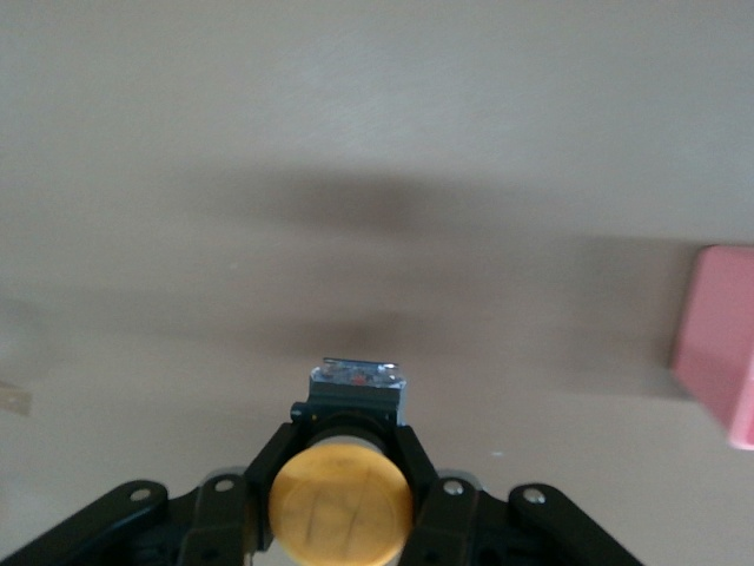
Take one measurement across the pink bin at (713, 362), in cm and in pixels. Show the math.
Actual size ≈ 10.1 cm
Edge pixels: (713, 247), (713, 414)
Size in pixels = 414 − 247 = 167 px
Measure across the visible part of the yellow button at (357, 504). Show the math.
Actual size ≈ 3.8 cm
Edge pixels: (269, 504), (411, 504)
Size in pixels = 411 − 269 = 142 px
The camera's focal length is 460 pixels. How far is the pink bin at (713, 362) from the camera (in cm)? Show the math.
Depth = focal length × actual size / size in pixels = 460 × 10.1 / 167 = 27.8 cm
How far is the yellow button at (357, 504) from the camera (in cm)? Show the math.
Depth = focal length × actual size / size in pixels = 460 × 3.8 / 142 = 12.3 cm
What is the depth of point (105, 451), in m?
0.328
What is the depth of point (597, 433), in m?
0.327
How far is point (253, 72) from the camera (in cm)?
26.2
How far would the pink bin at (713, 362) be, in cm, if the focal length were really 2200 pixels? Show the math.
Depth = focal length × actual size / size in pixels = 2200 × 10.1 / 167 = 133.1 cm
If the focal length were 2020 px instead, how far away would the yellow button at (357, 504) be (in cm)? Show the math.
Depth = focal length × actual size / size in pixels = 2020 × 3.8 / 142 = 54.1 cm
